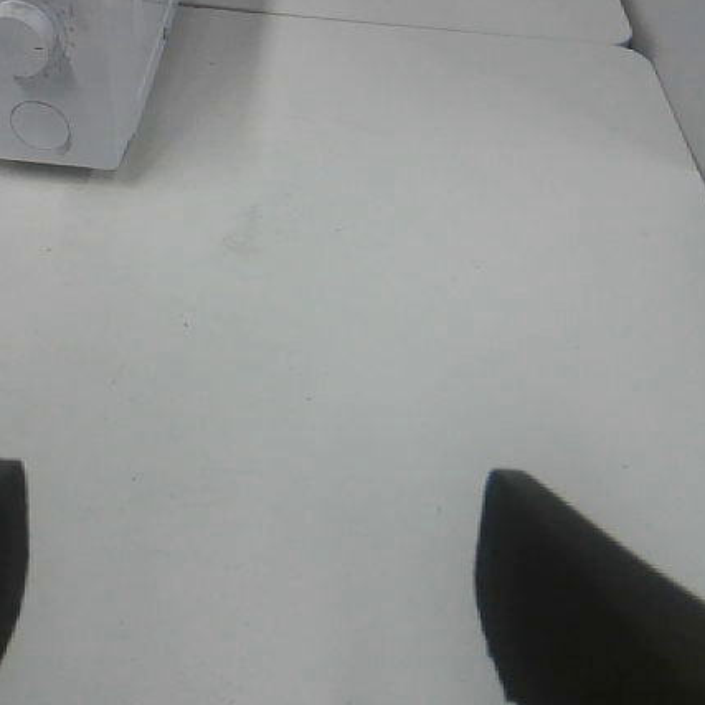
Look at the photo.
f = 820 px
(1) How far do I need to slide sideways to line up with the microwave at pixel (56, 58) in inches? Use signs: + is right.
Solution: -4.3
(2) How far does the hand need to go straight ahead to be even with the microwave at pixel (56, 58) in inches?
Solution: 15.3
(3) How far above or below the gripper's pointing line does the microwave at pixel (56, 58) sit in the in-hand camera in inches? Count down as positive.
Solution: -1.5
